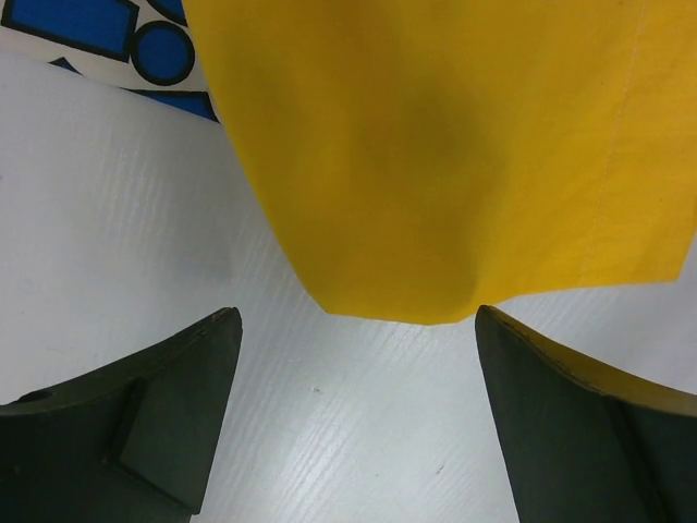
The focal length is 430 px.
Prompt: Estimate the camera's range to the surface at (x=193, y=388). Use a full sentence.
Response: The camera sees the surface at (x=193, y=388) at a depth of 10.7 cm.

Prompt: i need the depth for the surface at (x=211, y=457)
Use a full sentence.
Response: From the look of it, the surface at (x=211, y=457) is 12.1 cm from the camera.

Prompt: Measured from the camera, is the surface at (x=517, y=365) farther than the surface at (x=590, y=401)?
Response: Yes.

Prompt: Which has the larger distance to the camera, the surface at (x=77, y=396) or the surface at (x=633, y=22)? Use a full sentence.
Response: Of the two, the surface at (x=77, y=396) and the surface at (x=633, y=22), the farther is the surface at (x=633, y=22).

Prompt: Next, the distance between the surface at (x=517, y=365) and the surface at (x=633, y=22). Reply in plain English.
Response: Straight-line distance, the surface at (x=517, y=365) to the surface at (x=633, y=22): 11.2 cm.

